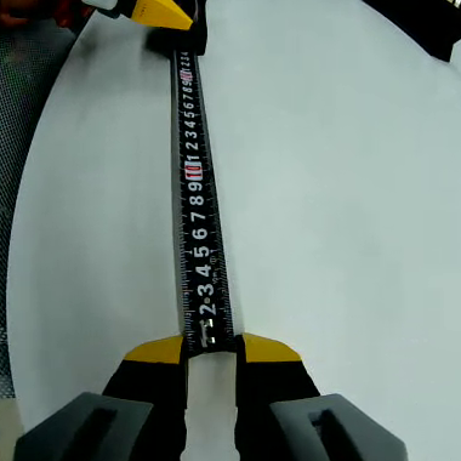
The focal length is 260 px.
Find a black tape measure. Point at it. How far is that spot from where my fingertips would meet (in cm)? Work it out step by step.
Where the fingertips would meet: pixel (219, 325), depth ≈ 12.5 cm
Black tape measure: pixel (208, 328), depth ≈ 10.7 cm
Ahead = object depth - fingertip depth = 10.7 - 12.5 = -1.8 cm
Right of the fingertips ≈ -0.6 cm
Down from the fingertips ≈ -0.8 cm
Distance = √(ahead² + right² + down²) = √((-1.8)² + (-0.6)² + (-0.8)²) = 2.1 cm
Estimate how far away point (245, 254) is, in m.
0.144
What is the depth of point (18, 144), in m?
0.193
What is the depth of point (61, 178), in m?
0.165
